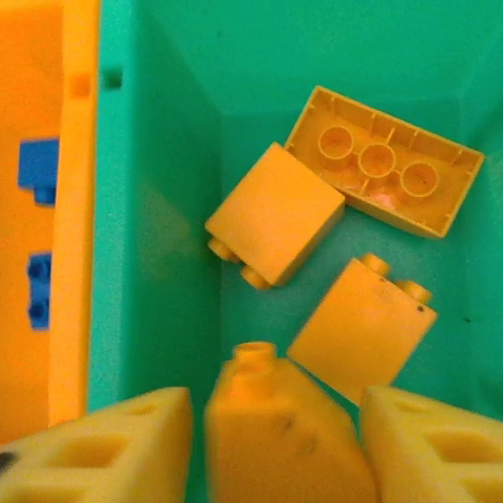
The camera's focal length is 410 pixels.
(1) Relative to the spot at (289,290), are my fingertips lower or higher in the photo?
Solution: Lower.
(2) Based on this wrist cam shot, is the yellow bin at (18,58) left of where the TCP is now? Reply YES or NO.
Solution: YES.
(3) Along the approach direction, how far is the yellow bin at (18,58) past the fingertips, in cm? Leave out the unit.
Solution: 8
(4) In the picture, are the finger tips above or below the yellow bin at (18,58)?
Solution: Below.
